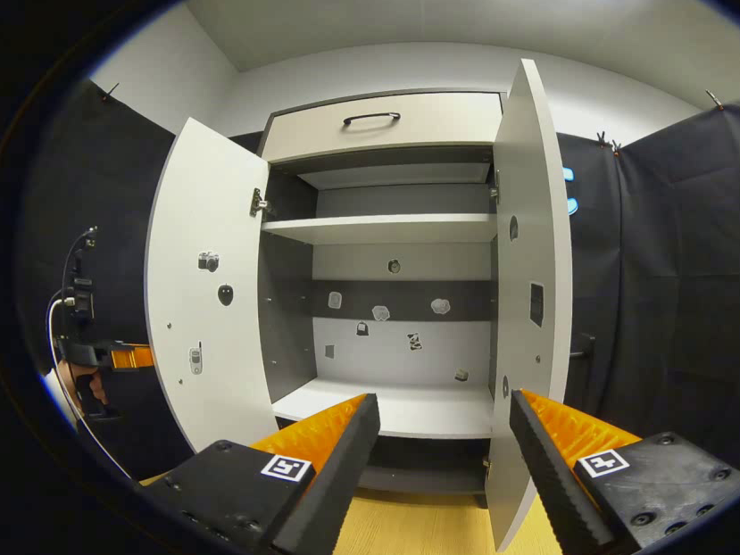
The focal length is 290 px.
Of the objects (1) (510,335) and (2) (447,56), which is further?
(2) (447,56)

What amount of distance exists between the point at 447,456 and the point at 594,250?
968 millimetres

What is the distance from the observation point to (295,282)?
0.76 m

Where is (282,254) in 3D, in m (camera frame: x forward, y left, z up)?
(0.690, 0.221, 0.061)

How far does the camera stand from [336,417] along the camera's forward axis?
12.2 centimetres

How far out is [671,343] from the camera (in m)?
0.52

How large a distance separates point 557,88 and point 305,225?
167.5 cm

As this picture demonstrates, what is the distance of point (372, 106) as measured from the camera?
20.34 inches

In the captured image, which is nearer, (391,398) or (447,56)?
(391,398)

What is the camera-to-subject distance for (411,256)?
793 mm

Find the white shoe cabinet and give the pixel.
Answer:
[394, 229]

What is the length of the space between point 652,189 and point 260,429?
1.51m

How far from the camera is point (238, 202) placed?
0.49 meters

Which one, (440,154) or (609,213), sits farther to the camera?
(609,213)

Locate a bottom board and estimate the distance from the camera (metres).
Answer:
[394, 408], 0.610 metres

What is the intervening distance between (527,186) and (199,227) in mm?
469

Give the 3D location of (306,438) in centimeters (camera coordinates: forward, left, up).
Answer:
(10.1, 3.1, -7.5)

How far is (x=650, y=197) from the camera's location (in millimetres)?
651

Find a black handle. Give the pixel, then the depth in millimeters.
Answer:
(370, 119), 513 millimeters

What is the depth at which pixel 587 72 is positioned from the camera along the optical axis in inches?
40.24
